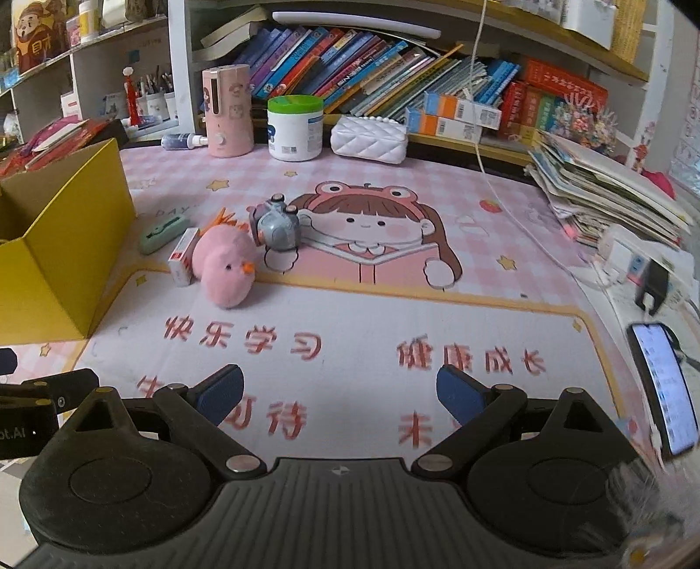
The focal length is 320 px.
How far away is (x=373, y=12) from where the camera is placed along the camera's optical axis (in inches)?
18.22

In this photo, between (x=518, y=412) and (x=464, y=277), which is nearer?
(x=518, y=412)

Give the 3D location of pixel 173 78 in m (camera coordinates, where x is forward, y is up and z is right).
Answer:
(0.485, 0.419, -0.324)

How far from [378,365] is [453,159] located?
1.566 feet

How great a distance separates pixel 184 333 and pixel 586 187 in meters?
0.53

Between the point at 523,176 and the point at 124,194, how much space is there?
2.246 ft

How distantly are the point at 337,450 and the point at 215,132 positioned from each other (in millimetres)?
520

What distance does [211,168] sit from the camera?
487 millimetres

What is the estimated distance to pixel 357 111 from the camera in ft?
1.94

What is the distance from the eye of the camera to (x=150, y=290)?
0.28 metres

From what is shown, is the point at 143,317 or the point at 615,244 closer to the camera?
the point at 143,317

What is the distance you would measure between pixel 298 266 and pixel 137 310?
16.5cm

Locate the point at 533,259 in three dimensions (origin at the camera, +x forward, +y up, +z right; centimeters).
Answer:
(35.7, 3.8, 24.7)

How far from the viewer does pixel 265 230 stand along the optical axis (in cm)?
31.2

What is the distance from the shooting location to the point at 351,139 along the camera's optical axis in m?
0.49

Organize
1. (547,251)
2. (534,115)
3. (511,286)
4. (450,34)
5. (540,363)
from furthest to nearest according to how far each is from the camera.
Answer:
1. (534,115)
2. (450,34)
3. (547,251)
4. (511,286)
5. (540,363)

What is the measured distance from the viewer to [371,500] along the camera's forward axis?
1.84 inches

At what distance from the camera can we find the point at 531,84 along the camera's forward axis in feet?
1.60

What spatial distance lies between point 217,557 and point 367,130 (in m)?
0.54

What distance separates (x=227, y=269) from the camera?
25.5 centimetres

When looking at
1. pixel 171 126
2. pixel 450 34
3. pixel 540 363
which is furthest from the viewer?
pixel 171 126

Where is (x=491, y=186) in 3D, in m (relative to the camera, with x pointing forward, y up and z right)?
(0.496, 0.177, 0.262)

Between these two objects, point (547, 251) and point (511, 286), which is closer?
point (511, 286)
